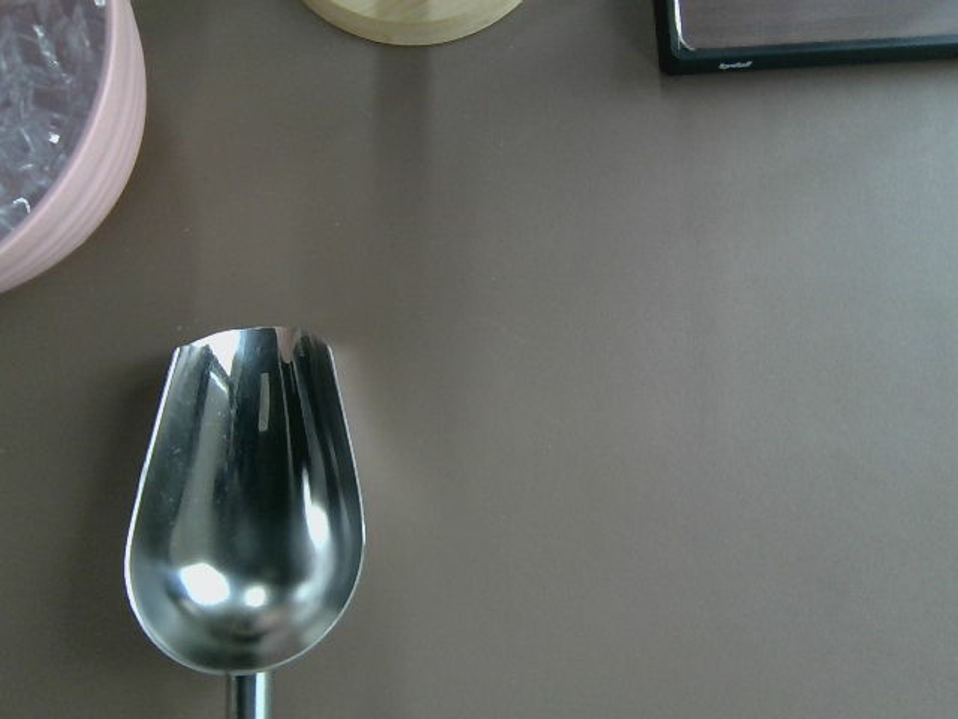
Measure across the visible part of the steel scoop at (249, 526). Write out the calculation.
True span ≈ 14.4 cm
Edges: (217, 672), (293, 330)
Span in the image = √((293 − 217)² + (672 − 330)²) = 350 px
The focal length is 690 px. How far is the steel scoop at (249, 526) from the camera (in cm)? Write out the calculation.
Distance from the camera = focal length × true span / span in the image = 690 × 14.4 / 350 = 28.4 cm
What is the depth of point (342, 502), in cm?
29.7
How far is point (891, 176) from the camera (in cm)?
33.7
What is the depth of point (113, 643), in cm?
31.5
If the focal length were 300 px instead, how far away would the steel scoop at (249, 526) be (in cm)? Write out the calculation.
Distance from the camera = focal length × true span / span in the image = 300 × 14.4 / 350 = 12.3 cm
